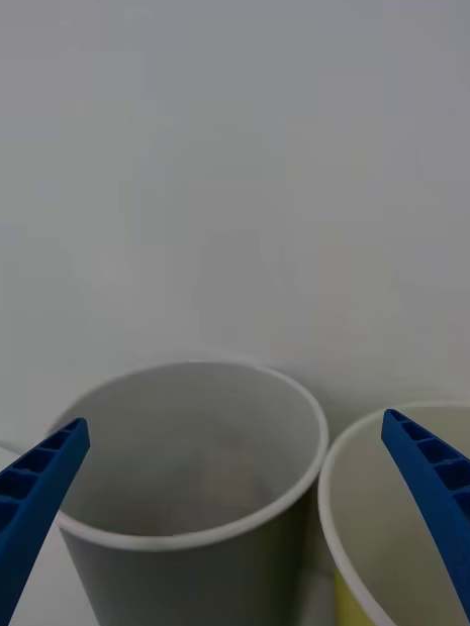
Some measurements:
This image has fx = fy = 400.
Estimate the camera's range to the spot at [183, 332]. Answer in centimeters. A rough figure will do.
41

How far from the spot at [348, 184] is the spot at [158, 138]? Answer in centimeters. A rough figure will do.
17

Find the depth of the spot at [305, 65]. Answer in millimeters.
284

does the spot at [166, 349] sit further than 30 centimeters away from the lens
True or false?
True.

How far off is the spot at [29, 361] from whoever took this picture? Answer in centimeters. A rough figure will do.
53

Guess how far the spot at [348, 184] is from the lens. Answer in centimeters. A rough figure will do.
30

